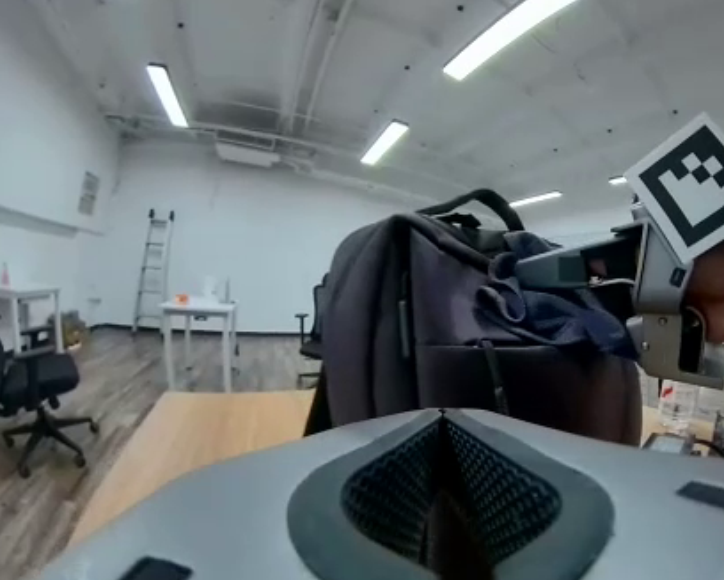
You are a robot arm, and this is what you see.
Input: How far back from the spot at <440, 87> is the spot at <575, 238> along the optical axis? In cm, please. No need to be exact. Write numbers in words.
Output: One hundred twenty-nine centimetres
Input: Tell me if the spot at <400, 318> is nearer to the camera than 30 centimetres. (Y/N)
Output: Y
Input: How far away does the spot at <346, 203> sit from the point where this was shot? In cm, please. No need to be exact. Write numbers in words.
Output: Four hundred eighty-two centimetres
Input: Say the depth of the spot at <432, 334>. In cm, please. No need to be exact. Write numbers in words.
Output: Fourteen centimetres
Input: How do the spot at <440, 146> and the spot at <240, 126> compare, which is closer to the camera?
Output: The spot at <240, 126>
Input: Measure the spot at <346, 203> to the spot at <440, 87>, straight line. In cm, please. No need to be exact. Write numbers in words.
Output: Two hundred fifty-three centimetres
